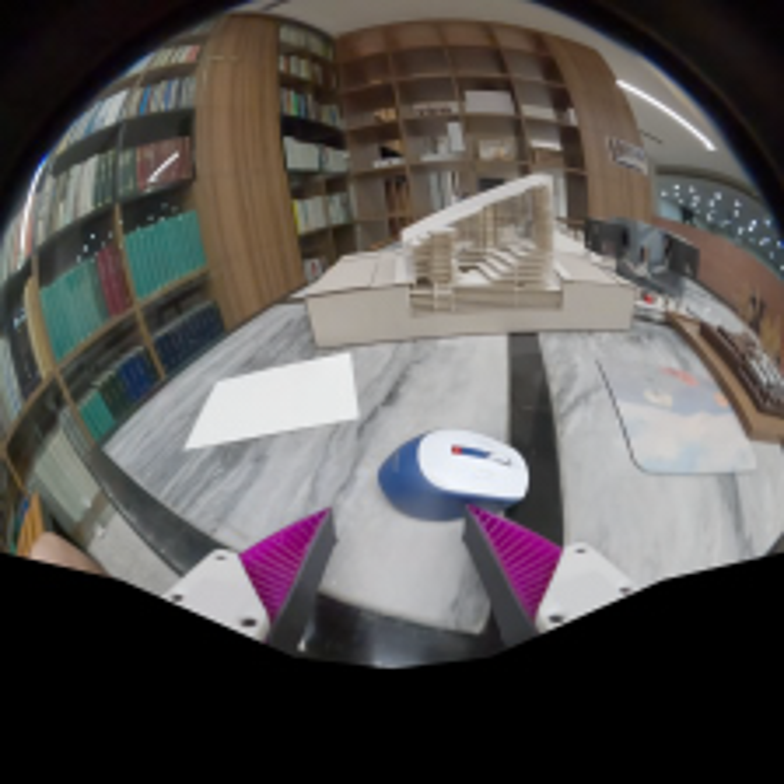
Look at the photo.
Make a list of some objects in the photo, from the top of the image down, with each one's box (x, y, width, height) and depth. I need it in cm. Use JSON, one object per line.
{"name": "wooden bookshelf", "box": [276, 21, 109, 249], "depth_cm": 222.9}
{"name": "architectural building model", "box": [301, 175, 336, 171], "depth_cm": 43.0}
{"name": "computer monitor", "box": [584, 217, 42, 42], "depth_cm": 55.5}
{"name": "white paper sheet", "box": [186, 354, 174, 98], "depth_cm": 35.0}
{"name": "blue and white mouse", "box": [378, 430, 150, 92], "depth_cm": 18.3}

